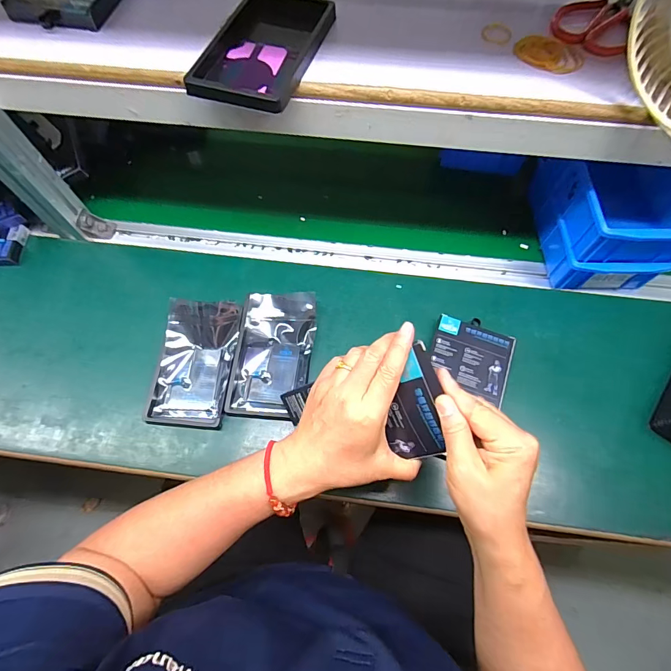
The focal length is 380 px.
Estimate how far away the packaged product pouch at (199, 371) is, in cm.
47.2
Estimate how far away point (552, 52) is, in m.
0.363
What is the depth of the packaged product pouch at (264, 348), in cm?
47.4
